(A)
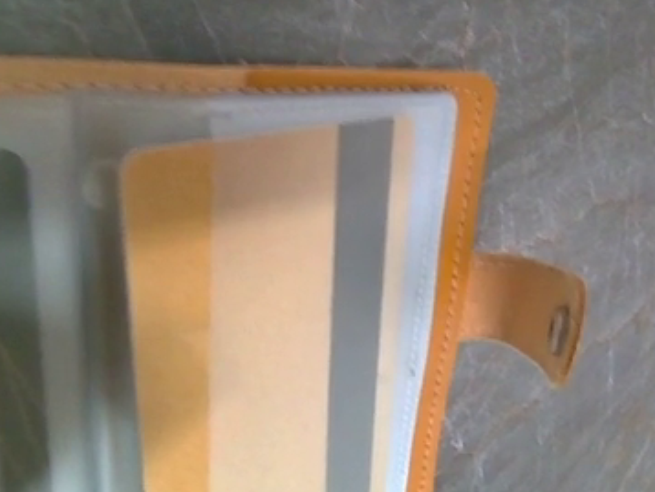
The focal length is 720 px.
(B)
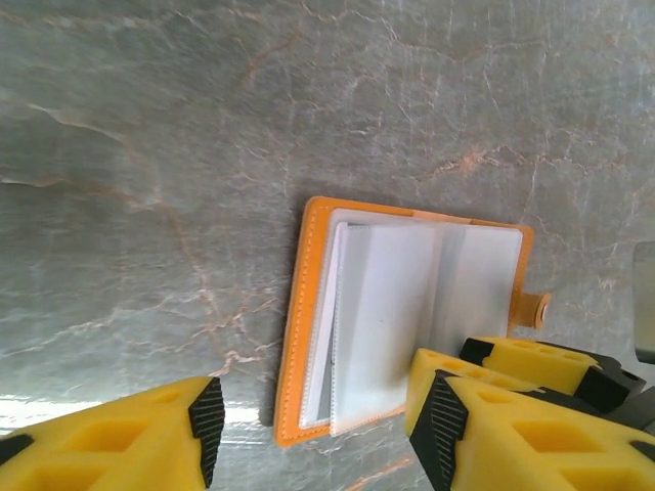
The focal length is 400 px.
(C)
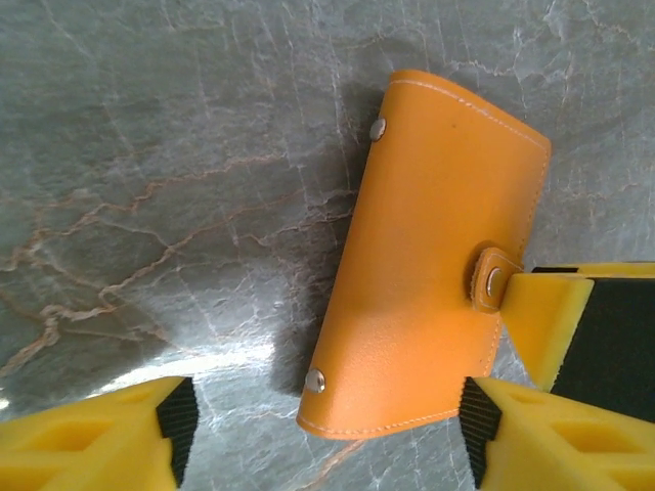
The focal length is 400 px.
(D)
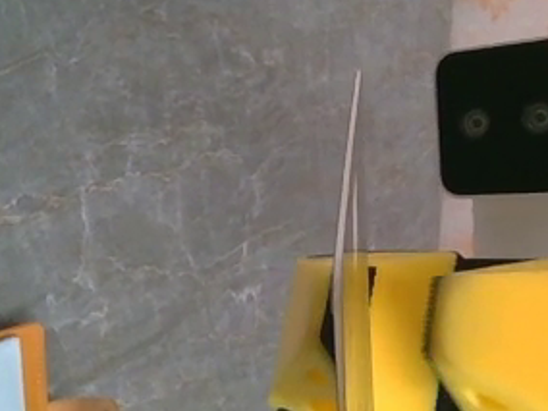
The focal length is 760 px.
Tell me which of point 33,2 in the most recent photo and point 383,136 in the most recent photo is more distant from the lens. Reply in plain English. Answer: As for point 33,2 in the most recent photo and point 383,136 in the most recent photo, the farther away is point 383,136 in the most recent photo.
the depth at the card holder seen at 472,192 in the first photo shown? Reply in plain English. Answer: The camera is separated from the card holder seen at 472,192 in the first photo shown by 15.0 cm.
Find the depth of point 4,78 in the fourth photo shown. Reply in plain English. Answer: Point 4,78 in the fourth photo shown lies at roughly 32.9 cm from the camera.
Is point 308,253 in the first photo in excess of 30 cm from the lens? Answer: no
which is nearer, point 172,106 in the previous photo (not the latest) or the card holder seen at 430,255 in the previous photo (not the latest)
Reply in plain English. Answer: Looking at point 172,106 in the previous photo (not the latest) and the card holder seen at 430,255 in the previous photo (not the latest), what sits nearer the lens is point 172,106 in the previous photo (not the latest).
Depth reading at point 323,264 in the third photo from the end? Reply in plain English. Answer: Point 323,264 in the third photo from the end is at a depth of 16.1 cm.
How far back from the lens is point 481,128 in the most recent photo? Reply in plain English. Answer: The range from the camera to point 481,128 in the most recent photo is 20.0 cm.
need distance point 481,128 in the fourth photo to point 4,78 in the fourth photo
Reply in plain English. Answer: From point 481,128 in the fourth photo to point 4,78 in the fourth photo it is 21.4 cm.
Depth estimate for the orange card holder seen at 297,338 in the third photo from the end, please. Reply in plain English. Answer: Measured from the camera, the orange card holder seen at 297,338 in the third photo from the end is 16.2 cm away.
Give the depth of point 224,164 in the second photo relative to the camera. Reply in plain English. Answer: The camera sees point 224,164 in the second photo at a depth of 14.1 cm.
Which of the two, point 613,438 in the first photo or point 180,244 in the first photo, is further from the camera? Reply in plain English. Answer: Of point 613,438 in the first photo and point 180,244 in the first photo, the one farther from the camera is point 613,438 in the first photo.
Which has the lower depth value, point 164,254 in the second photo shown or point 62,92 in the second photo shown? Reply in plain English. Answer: For point 164,254 in the second photo shown versus point 62,92 in the second photo shown, closer to the camera is point 62,92 in the second photo shown.
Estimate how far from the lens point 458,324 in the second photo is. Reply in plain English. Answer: Measured from the camera, point 458,324 in the second photo is 21.4 cm away.
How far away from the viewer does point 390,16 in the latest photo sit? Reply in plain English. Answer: From the lens, point 390,16 in the latest photo is about 67.0 cm away.
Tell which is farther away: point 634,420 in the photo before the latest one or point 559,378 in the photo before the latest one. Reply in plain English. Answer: Of the pair point 634,420 in the photo before the latest one and point 559,378 in the photo before the latest one, the one farther out is point 559,378 in the photo before the latest one.
